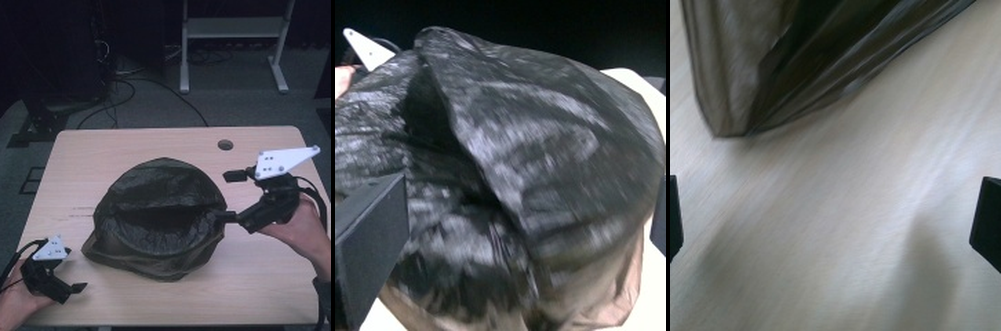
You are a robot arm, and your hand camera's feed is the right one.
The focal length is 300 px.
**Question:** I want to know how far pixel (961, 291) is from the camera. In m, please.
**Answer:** 0.110 m

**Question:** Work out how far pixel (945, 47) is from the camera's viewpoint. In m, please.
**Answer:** 0.148 m

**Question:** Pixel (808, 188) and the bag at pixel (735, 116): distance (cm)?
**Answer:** 3.9 cm

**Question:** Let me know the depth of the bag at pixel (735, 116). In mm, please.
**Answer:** 99 mm

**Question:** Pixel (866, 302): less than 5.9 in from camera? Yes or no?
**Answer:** Yes

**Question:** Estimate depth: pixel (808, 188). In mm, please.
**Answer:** 116 mm

